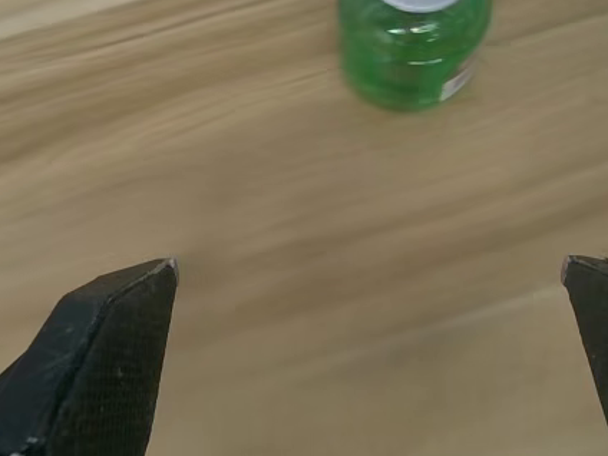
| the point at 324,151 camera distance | 17.0 cm. |
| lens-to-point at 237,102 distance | 18.0 cm. |
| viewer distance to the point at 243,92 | 18.1 cm. |
